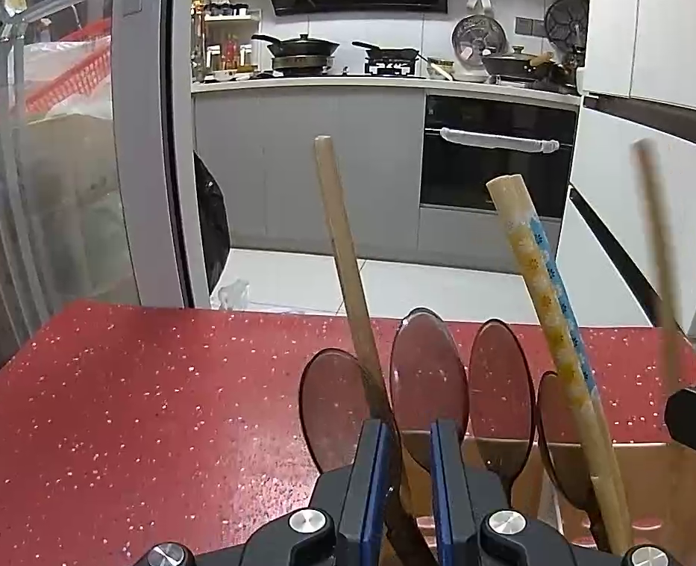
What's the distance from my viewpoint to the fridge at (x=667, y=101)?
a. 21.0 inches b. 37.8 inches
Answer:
a. 21.0 inches
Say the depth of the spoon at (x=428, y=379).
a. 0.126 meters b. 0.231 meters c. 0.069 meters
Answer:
a. 0.126 meters
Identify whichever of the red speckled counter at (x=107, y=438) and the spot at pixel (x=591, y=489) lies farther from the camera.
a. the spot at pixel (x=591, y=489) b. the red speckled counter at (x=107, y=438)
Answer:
b. the red speckled counter at (x=107, y=438)
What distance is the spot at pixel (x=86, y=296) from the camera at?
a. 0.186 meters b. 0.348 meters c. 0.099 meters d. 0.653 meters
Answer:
d. 0.653 meters
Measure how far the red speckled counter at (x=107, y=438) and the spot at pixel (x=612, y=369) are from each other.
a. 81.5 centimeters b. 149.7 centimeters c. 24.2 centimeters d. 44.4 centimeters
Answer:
d. 44.4 centimeters
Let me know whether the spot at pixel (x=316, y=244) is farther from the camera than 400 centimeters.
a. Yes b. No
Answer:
b. No
